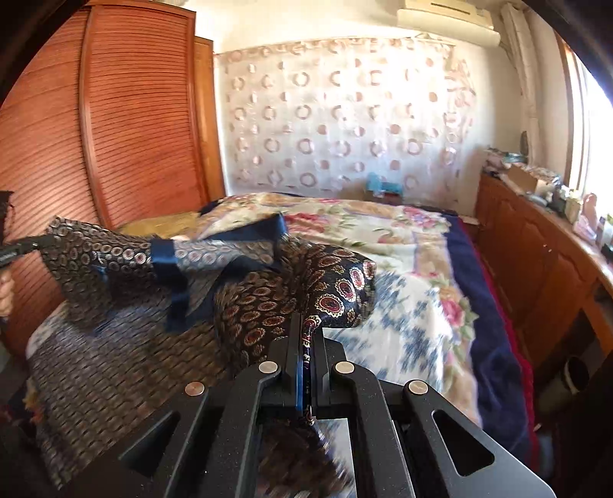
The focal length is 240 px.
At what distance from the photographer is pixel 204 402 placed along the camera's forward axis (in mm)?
62

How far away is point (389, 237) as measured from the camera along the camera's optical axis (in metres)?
1.075

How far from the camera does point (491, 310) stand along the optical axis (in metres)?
0.625

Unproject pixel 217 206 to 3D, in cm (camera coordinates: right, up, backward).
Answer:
(-55.2, 38.8, -144.3)

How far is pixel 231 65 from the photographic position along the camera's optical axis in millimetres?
1701

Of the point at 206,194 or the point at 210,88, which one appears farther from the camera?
the point at 210,88

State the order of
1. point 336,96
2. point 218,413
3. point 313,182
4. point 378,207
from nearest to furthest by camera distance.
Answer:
point 218,413 → point 378,207 → point 336,96 → point 313,182

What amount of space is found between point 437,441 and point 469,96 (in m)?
2.371

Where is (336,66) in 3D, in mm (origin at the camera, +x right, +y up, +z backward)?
(274, 1698, -1527)

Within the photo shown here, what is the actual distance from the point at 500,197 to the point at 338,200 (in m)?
1.288

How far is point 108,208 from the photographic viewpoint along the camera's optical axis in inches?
30.33

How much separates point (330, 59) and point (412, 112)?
0.828m

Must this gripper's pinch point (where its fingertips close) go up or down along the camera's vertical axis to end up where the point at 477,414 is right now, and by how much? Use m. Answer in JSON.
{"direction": "down", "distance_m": 0.281}

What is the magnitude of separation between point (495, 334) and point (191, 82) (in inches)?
72.22

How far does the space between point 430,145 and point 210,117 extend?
80.61 inches

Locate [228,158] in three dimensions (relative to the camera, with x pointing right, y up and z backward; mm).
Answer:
(-785, 1141, -2276)

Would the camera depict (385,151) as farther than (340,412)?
Yes

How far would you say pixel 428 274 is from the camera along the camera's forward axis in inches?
32.44

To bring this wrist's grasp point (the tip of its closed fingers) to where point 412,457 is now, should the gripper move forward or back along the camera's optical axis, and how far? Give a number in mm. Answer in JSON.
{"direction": "back", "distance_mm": 80}

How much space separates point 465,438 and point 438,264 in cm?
97.0

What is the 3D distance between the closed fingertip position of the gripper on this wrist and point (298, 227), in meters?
1.082

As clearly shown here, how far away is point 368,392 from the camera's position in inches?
2.56

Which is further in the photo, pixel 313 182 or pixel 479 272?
pixel 313 182

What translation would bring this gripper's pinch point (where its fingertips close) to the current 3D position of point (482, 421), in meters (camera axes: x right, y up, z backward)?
(0.379, -0.293, -0.208)

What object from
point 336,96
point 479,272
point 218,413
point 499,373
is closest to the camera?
point 218,413

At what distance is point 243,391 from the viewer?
6.6 centimetres

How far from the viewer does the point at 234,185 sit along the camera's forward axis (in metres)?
2.430
